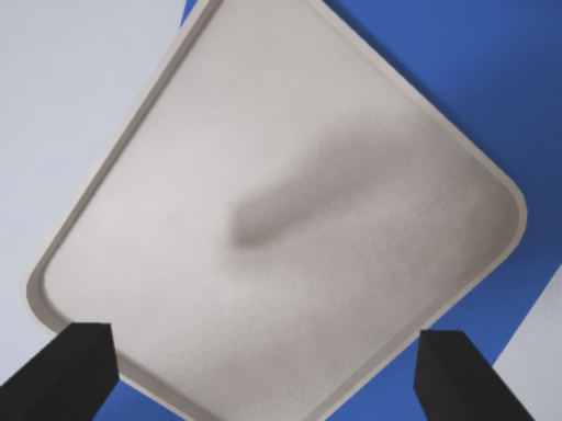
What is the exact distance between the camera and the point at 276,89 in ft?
0.491

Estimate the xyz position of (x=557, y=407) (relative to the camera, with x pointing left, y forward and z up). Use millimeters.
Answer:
(-171, 200, -122)

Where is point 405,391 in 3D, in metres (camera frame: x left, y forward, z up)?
(-0.077, 0.199, -0.112)

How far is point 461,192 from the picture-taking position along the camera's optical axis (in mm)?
161

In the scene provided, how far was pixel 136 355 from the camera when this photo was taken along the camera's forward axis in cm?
19.3

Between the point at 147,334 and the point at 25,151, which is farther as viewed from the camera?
the point at 147,334

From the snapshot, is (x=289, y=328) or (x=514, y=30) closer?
(x=514, y=30)

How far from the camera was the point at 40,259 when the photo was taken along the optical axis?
0.168m

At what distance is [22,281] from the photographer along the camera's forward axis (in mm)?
172

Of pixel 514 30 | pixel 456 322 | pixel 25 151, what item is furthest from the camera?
pixel 456 322

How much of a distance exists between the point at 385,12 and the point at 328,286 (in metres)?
0.135

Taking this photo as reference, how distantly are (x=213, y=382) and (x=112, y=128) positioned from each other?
0.511 ft

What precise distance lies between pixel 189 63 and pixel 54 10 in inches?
2.56

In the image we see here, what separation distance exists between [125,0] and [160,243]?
0.379ft

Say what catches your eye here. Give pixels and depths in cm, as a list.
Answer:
- tray (271, 219): 16.7 cm

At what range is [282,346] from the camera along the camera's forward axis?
7.43 inches

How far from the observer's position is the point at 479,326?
185 mm

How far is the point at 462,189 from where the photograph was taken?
0.526 feet
